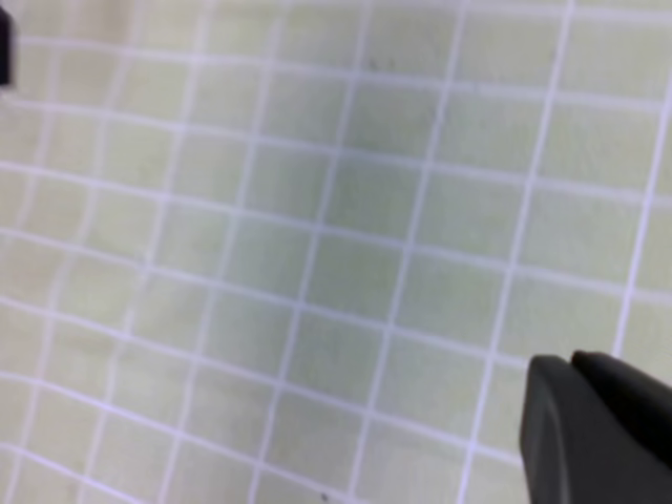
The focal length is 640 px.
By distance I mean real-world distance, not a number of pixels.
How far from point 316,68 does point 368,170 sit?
0.06m

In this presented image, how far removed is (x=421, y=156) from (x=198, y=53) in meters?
0.14

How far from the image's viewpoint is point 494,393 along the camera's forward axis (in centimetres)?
28.2

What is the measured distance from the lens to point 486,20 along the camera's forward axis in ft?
1.01

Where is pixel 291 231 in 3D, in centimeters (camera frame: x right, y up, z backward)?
(-1.7, 1.9, -32.6)

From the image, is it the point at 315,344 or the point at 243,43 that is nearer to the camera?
the point at 315,344

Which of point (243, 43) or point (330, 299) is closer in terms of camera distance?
point (330, 299)

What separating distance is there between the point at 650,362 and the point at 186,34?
0.29 metres

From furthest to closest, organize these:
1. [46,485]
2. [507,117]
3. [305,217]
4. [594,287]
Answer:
1. [46,485]
2. [305,217]
3. [507,117]
4. [594,287]

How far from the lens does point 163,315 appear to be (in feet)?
1.13

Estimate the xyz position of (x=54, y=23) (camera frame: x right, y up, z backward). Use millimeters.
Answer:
(-168, 153, -400)

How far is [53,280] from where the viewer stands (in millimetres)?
370

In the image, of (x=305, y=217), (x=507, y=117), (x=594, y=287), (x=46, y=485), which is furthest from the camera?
(x=46, y=485)

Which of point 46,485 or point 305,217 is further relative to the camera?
point 46,485

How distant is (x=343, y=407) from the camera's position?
303mm

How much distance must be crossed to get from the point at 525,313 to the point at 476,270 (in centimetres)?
2.9

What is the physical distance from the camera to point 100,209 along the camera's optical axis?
367 millimetres

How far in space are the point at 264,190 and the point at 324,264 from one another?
53mm

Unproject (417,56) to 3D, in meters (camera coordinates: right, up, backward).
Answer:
(0.046, 0.105, -0.317)

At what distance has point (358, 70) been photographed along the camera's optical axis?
1.072ft

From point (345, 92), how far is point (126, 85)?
0.14 metres

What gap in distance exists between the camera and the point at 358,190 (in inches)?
12.49

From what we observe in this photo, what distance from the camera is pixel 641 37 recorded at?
0.930 feet
